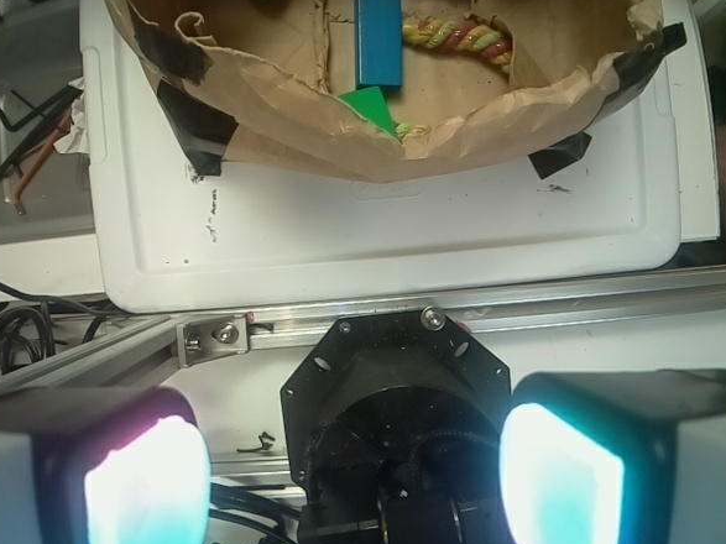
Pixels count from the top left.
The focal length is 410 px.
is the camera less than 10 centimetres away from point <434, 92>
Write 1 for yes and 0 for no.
0
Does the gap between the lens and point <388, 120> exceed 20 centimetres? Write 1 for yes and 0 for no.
1
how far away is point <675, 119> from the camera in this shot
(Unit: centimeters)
28.0
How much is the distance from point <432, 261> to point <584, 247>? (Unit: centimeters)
10.3
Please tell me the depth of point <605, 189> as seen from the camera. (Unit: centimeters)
27.8
